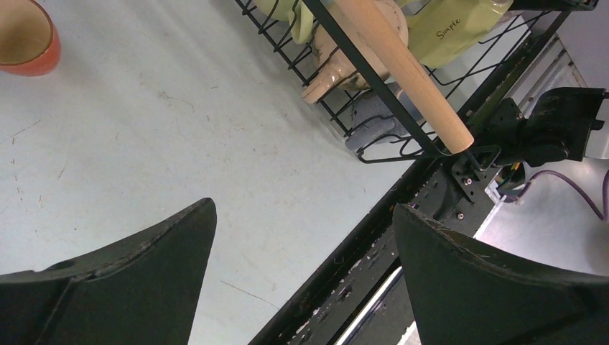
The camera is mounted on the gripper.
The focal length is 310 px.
[request] Suppose someone mistakenly exchanged the positions of the cup near (337, 72) and the orange-red mug near (30, 46). Would the orange-red mug near (30, 46) end up on the left or right of the cup near (337, 72) from this camera's view?
[A] left
[B] right
[reply] B
[request] Suppose the frame gets spun around a half turn. Would the cup near (337, 72) then be to the right or left of the orange-red mug near (30, 46)?
[A] left
[B] right
[reply] A
